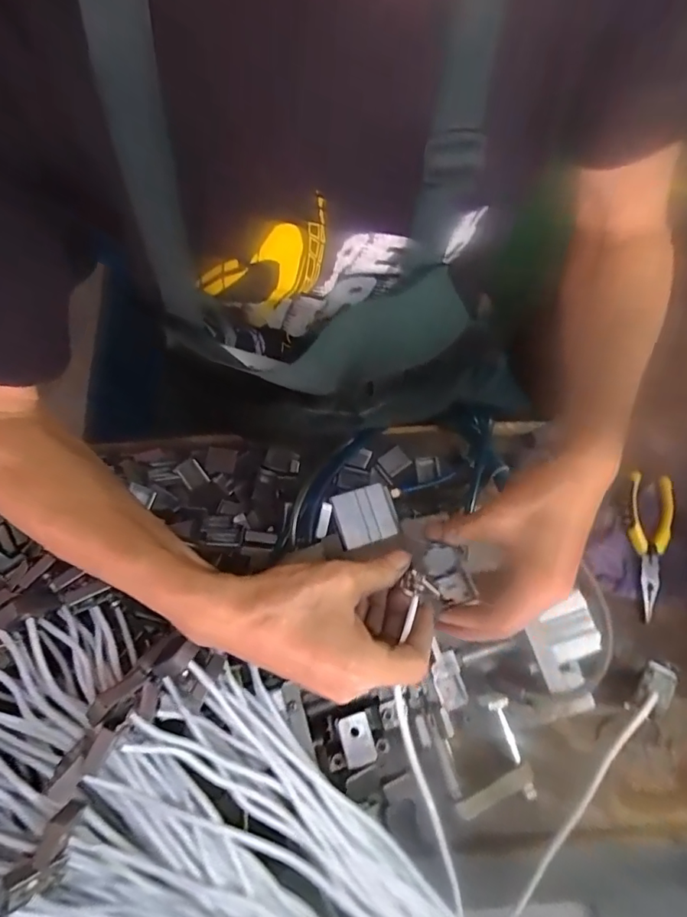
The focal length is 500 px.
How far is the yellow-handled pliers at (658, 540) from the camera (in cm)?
50.3
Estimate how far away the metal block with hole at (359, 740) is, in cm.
36.9
